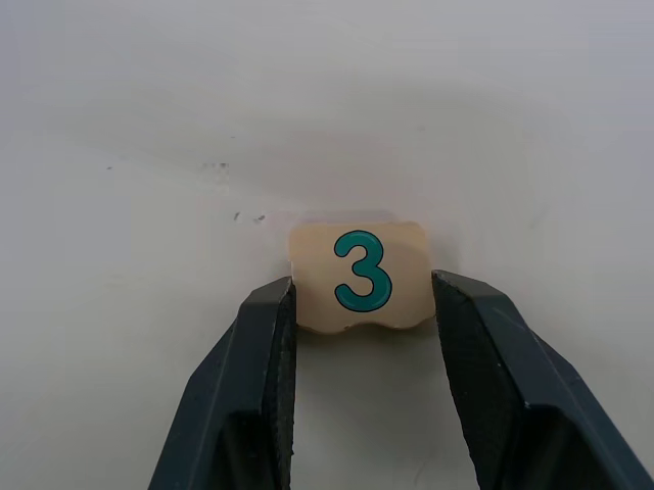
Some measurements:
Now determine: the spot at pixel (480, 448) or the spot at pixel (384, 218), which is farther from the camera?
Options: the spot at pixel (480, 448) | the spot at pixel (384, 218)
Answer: the spot at pixel (384, 218)
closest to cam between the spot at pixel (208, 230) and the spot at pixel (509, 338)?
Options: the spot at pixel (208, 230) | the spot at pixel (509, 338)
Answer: the spot at pixel (509, 338)
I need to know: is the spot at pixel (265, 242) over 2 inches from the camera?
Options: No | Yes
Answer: Yes
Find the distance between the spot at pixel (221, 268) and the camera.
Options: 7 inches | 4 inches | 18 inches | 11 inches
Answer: 4 inches
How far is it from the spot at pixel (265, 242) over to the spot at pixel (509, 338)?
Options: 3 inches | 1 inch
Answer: 3 inches
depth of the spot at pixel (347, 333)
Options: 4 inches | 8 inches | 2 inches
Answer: 4 inches
